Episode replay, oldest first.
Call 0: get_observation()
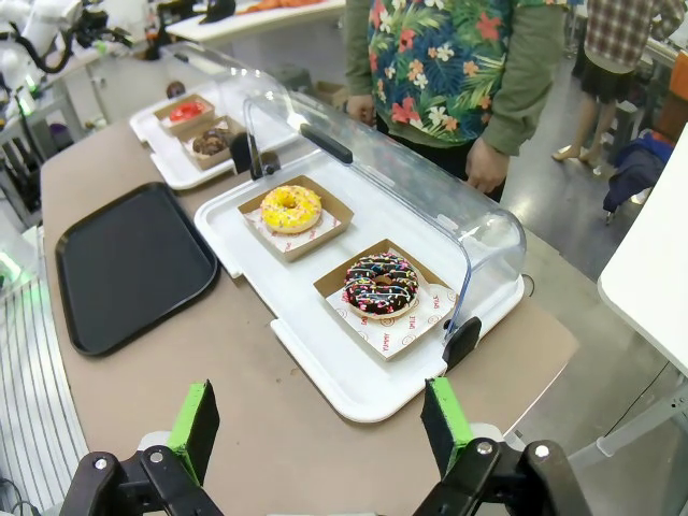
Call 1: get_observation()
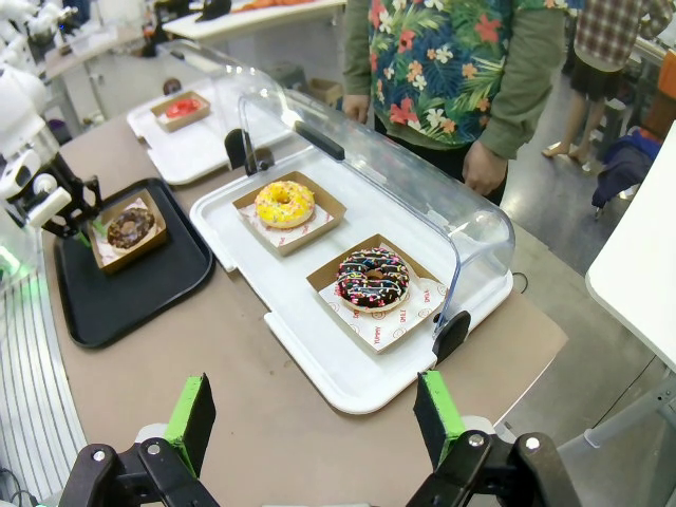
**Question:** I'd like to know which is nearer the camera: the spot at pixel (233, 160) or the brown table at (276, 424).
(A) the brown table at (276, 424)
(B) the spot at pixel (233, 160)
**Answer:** (A)

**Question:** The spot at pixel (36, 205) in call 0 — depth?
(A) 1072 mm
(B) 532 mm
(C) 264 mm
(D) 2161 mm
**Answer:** (D)

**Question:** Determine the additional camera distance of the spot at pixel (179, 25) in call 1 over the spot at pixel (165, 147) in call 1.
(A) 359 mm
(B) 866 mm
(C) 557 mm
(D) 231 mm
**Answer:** (B)

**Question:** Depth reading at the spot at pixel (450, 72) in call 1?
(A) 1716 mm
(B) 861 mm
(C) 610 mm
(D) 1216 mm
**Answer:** (C)

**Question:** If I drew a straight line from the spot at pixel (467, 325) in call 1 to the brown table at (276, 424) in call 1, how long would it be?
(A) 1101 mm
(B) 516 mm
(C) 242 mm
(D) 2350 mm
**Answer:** (C)

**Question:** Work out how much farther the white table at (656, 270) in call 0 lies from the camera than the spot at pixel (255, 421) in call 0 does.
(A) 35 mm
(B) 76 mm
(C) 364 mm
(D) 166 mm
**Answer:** (B)

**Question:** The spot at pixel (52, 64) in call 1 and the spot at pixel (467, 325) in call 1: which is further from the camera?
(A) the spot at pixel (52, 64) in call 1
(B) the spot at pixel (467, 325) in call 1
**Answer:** (A)

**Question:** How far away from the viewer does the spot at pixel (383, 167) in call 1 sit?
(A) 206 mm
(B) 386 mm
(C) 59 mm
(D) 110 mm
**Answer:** (B)

